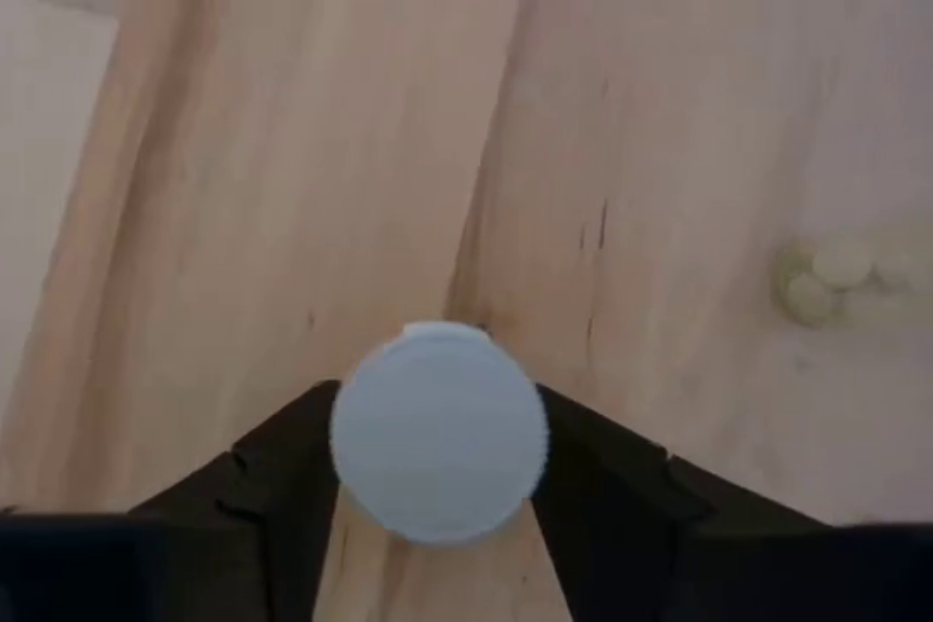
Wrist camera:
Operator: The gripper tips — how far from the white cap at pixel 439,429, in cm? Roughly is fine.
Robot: 4
